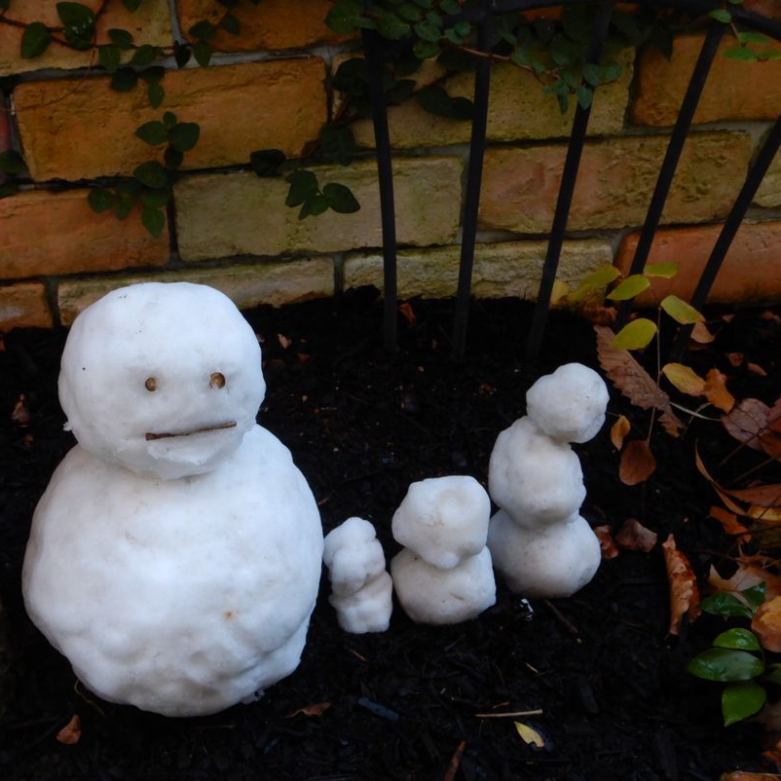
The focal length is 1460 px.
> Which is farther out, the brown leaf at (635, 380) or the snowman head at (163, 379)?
the brown leaf
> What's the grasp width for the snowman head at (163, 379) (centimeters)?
10.1 cm
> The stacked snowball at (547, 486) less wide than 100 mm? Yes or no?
yes
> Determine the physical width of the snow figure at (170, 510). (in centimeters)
14.5 cm
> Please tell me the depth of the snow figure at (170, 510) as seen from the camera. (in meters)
0.762 m
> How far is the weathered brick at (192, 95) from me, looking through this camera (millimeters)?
980 mm
